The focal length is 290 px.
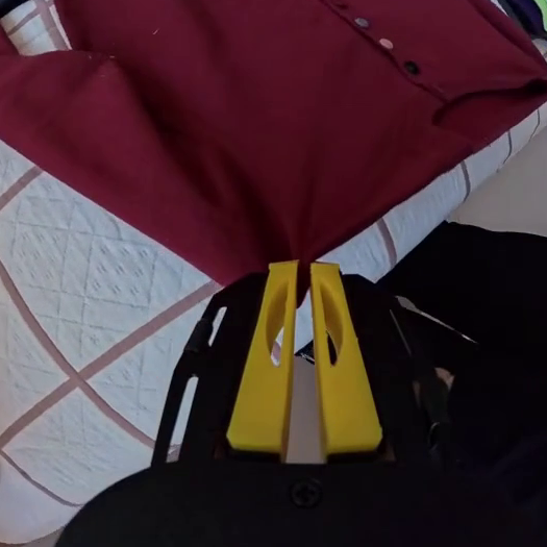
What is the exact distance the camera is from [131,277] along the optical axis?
32.6 cm

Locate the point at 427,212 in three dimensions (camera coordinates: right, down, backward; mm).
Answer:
(257, -103, -439)

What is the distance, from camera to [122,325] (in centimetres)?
33.0

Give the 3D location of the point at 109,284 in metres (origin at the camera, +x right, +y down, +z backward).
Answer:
(-0.196, 0.014, -0.321)

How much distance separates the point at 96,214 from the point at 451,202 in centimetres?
55.8

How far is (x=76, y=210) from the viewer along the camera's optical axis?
0.993 feet

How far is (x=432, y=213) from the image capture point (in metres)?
0.446

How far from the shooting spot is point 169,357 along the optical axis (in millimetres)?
350

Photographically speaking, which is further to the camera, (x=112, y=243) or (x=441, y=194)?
(x=441, y=194)

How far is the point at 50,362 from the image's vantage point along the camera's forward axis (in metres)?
0.310

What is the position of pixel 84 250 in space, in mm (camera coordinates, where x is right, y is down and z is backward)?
(-226, -26, -310)

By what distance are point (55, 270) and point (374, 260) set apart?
43.6 centimetres

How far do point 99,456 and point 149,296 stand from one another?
0.276 m

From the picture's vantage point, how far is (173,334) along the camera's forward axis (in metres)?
0.347

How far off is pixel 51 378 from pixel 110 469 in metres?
0.179

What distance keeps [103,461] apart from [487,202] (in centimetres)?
196.3

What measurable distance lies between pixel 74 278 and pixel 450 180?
0.593m

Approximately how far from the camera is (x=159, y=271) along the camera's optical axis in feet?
1.093

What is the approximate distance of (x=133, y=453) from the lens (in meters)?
0.367
